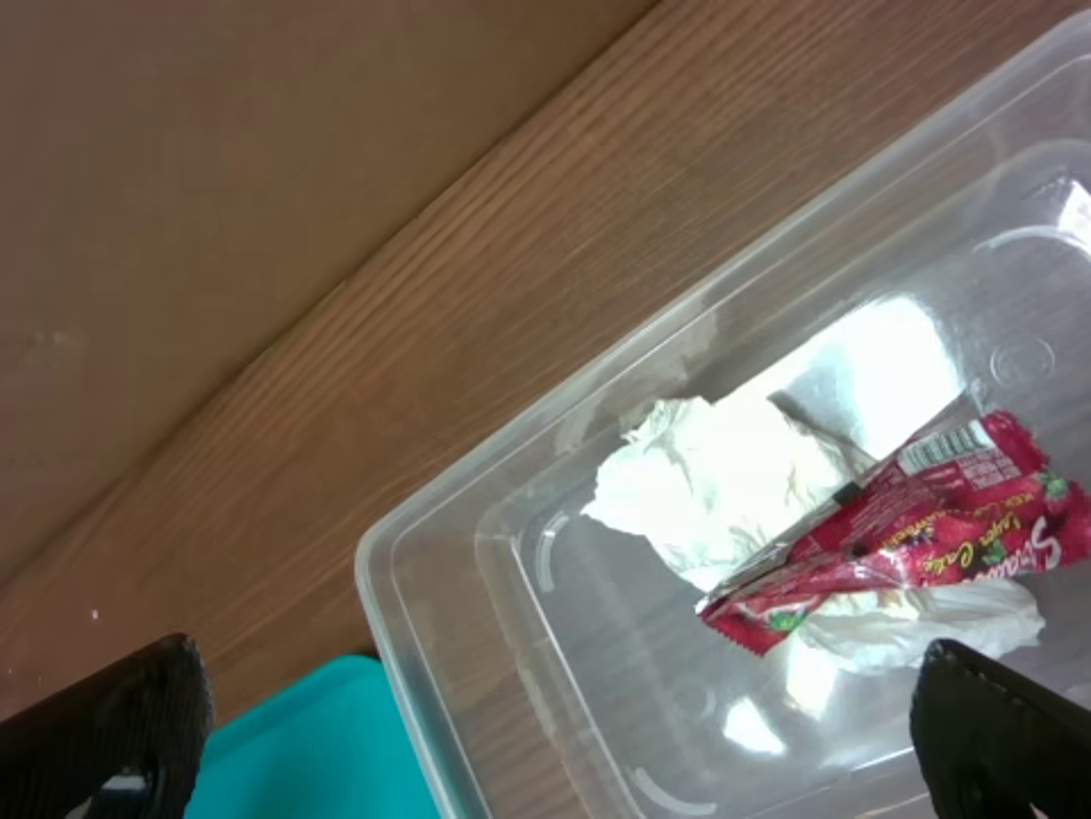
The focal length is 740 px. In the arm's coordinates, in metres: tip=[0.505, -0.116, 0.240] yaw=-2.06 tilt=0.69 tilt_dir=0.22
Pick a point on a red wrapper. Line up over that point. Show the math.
Red wrapper: pixel (964, 513)
Spot straight below the gripper: (809, 541)
Offset right in the picture ≈ 0.050 m
Offset up in the picture ≈ 0.011 m
Picture right, in the arm's axes = (cos(yaw), sin(yaw)) = (cos(-2.06), sin(-2.06)) = (-0.470, -0.883)
Picture up, in the arm's axes = (-sin(yaw), cos(yaw)) = (0.883, -0.470)
Move = offset right * picture right + offset up * picture up = 0.050 * (-0.470, -0.883) + 0.011 * (0.883, -0.470) = (-0.014, -0.049) m
New position = tip + move = (0.505, -0.116) + (-0.014, -0.049) = (0.491, -0.165) m
Length of the move = sqrt((-0.014)^2 + (-0.049)^2) = 0.051 m
Lined up before the move (within 0.02 m)? 0.051 >= 0.02, so no
